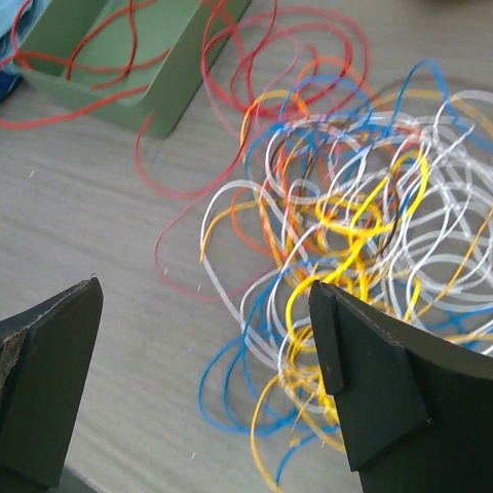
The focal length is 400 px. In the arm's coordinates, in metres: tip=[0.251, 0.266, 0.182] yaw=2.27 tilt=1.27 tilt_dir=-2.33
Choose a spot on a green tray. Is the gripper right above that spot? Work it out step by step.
Green tray: at (168, 23)
Spot straight below the gripper: (280, 349)
Gap right in the image ≈ -0.101 m
Gap up in the image ≈ 0.348 m
Image right, in the arm's axes = (cos(yaw), sin(yaw)) = (cos(2.27), sin(2.27)) = (-0.644, 0.765)
Image up, in the arm's axes = (-sin(yaw), cos(yaw)) = (-0.765, -0.644)
Move = gap right · image right + gap up · image up = -0.101 · (-0.644, 0.765) + 0.348 · (-0.765, -0.644) = (-0.201, -0.301) m
New position = tip + move = (0.251, 0.266) + (-0.201, -0.301) = (0.050, -0.035) m
Length of the move = √((-0.201)² + (-0.301)²) = 0.362 m
Lined up (within 0.02 m)? 0.362 ≥ 0.02, so no
